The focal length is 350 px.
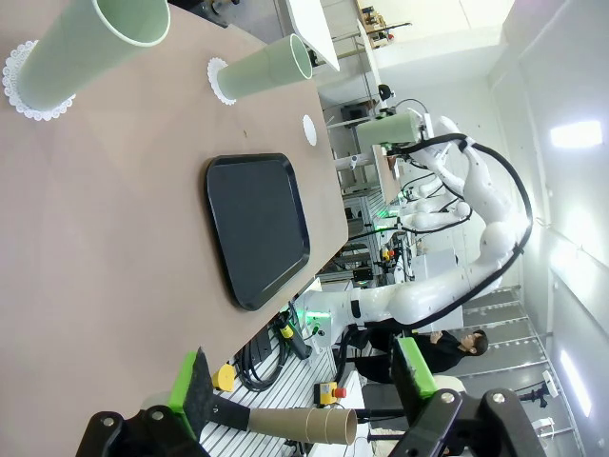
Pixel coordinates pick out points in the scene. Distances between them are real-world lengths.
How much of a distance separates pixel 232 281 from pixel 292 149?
17.39 inches

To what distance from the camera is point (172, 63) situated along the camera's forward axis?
467 millimetres

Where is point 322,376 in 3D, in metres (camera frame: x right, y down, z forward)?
(0.068, 0.524, 1.162)

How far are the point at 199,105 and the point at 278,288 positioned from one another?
0.36 meters

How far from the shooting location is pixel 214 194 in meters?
0.53

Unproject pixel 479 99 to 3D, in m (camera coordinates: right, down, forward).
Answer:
(2.664, -1.982, 4.487)

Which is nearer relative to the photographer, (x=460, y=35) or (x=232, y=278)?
(x=232, y=278)

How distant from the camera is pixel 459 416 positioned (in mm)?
96

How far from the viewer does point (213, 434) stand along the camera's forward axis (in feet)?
2.00

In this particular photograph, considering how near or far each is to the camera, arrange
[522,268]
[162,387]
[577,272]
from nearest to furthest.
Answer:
[162,387], [577,272], [522,268]

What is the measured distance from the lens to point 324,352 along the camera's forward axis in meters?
1.22

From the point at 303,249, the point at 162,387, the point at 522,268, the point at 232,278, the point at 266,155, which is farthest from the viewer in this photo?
the point at 522,268

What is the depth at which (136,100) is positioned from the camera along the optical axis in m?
0.40

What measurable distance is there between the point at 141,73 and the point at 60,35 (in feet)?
0.77

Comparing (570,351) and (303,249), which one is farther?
(570,351)

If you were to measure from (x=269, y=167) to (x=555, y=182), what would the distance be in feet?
13.03

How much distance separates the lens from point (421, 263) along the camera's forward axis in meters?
2.62

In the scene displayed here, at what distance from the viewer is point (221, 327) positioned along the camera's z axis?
49.7cm

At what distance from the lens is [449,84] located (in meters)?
4.62

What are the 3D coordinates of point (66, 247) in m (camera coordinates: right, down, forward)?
(-0.236, 0.016, 0.287)

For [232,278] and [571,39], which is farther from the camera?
[571,39]

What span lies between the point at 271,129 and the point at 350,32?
349.0 centimetres

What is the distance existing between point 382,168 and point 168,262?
220.5 centimetres
